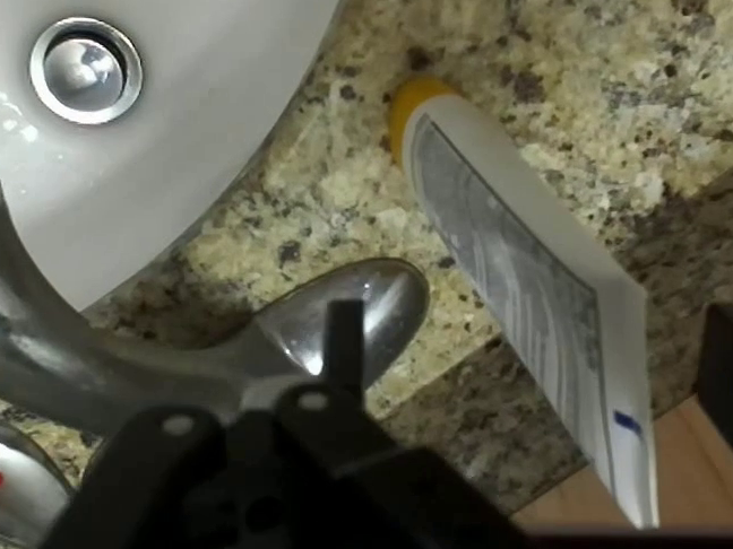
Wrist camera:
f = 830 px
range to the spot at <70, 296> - 291 millimetres
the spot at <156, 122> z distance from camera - 270 millimetres
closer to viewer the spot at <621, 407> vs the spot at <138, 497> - the spot at <138, 497>
